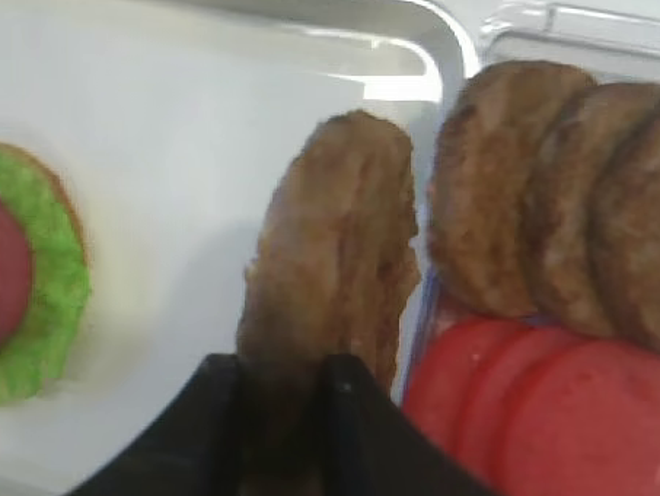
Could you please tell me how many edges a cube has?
A cube has 12 edges.

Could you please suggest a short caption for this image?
A gripper holds a brown patty above a white tray beside a container of burger ingredients.

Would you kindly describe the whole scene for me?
A dark gripper holds a brown patty over a white tray. On the left is a partly visible stack with a green leafy layer and a red round piece on top. On the right, a clear container holds more brown patties and a group of red round slices.

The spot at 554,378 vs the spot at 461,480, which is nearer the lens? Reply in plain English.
Weighing the spot at 554,378 against the spot at 461,480 for camera distance, the nearer is the spot at 461,480.

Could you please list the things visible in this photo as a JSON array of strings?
["brown patties", "red round slices", "green lettuce-like leaf", "white tray", "clear container", "dark gripper fingers"]

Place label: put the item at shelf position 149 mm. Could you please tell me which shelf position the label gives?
The label gives a shelf position of 149 mm.

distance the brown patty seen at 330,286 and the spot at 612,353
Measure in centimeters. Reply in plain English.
The estimated distance from the spot at 612,353 to the brown patty seen at 330,286 is 18.0 cm.

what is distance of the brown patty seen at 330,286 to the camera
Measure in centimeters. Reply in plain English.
Relative to the camera, the brown patty seen at 330,286 sits at a depth of 11.6 cm.

